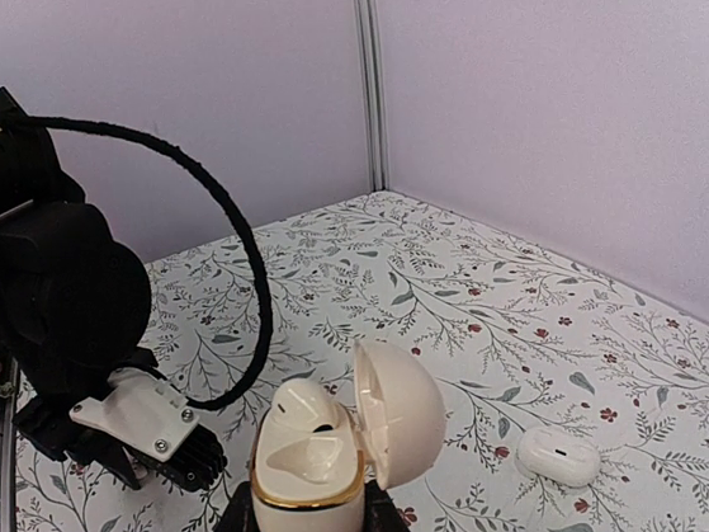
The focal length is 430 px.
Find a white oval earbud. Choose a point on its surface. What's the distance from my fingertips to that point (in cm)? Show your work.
Where the fingertips would meet: pixel (310, 498), depth ≈ 9.3 cm
White oval earbud: pixel (301, 403), depth ≈ 8.9 cm
Ahead = object depth - fingertip depth = 8.9 - 9.3 = -0.4 cm
Right of the fingertips ≈ -0.2 cm
Down from the fingertips ≈ -2.6 cm
Total distance = √(ahead² + right² + down²) = √((-0.4)² + (-0.2)² + (-2.6)²) = 2.6 cm
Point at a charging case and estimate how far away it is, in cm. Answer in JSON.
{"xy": [312, 451], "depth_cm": 7.7}
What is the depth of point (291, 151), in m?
0.808
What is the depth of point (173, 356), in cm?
45.3
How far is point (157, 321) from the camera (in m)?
0.517
